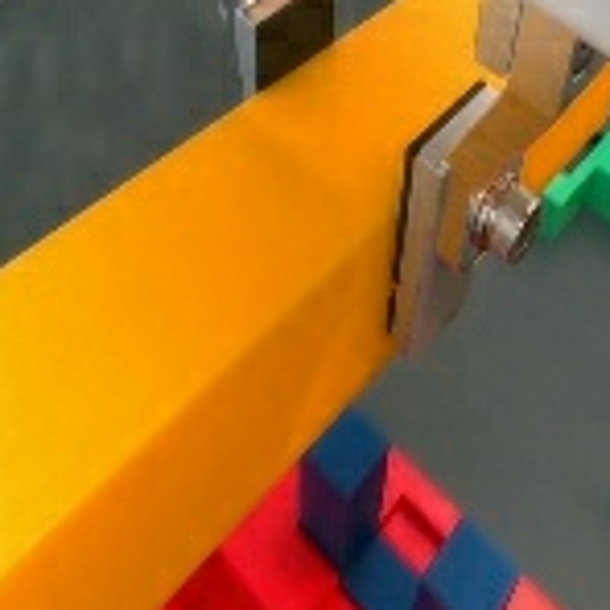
From where the camera stands, is the surface at <269, 459> or the surface at <438, 422> closer? -> The surface at <269, 459>.
Out of the surface at <562, 529> and the surface at <599, 183>, which one is the farther away? -> The surface at <599, 183>.
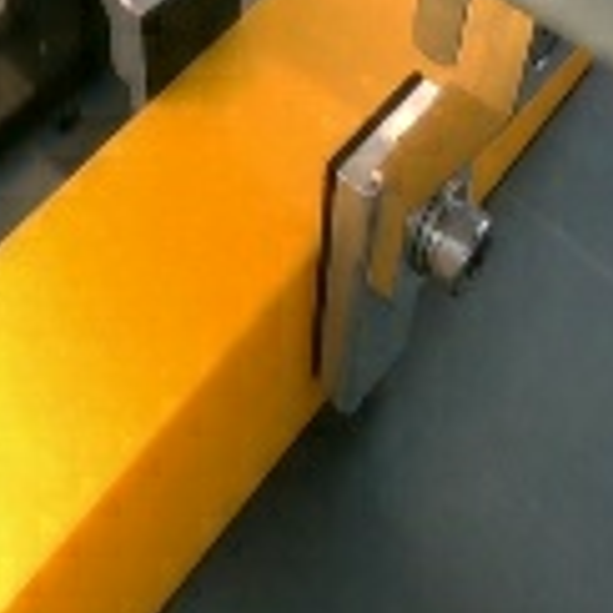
From where the camera stands, is the surface at <87, 575> or the surface at <484, 499> closer? -> The surface at <87, 575>.
Out of the surface at <595, 203> and the surface at <133, 42>, which one is the farther away? -> The surface at <595, 203>.
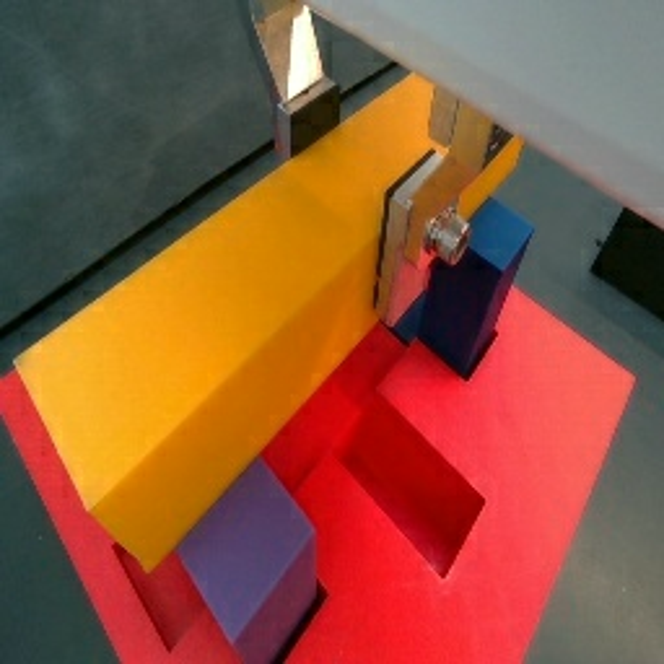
From where the camera stands, is the surface at <491, 444> or the surface at <245, 450> closer? -> The surface at <245, 450>.
Out of the surface at <390, 97> and the surface at <208, 400>, which one is the farther away? -> The surface at <390, 97>.
